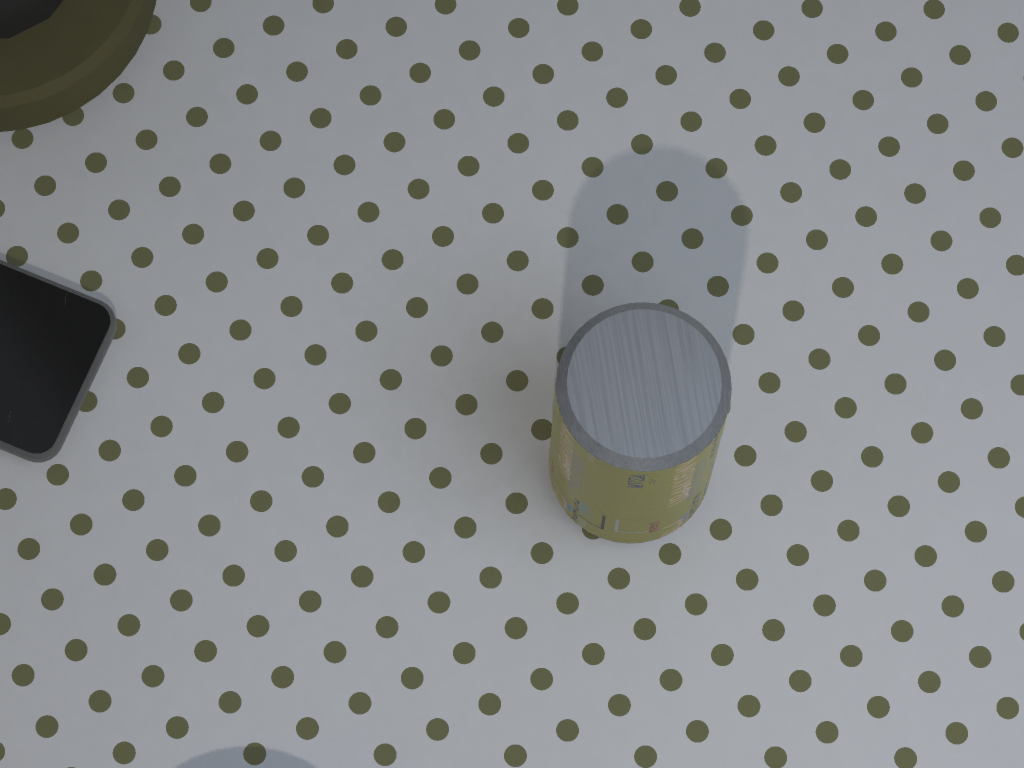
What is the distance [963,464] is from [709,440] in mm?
165

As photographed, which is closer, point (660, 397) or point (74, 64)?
point (660, 397)

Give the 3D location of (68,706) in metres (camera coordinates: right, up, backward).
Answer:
(-0.177, -0.129, -1.387)

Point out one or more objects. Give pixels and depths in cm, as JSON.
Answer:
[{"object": "can", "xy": [637, 421], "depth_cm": 129.7}]

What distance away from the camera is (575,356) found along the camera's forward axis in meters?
1.303

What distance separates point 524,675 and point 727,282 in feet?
0.610

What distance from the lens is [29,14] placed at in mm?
1419

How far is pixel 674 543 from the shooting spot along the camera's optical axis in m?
1.409

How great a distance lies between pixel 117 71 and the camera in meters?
1.453

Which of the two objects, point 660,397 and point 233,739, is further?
point 233,739

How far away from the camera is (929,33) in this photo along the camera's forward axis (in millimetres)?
1473

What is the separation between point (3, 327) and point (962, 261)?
39.6 cm

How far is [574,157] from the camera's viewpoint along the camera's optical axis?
1455mm

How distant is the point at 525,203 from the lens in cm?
144.9

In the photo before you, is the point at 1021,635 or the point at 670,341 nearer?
the point at 670,341

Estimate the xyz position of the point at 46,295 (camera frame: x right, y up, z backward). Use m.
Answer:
(-0.191, 0.036, -1.427)

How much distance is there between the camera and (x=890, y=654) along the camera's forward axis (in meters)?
1.398

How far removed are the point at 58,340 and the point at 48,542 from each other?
0.083 m
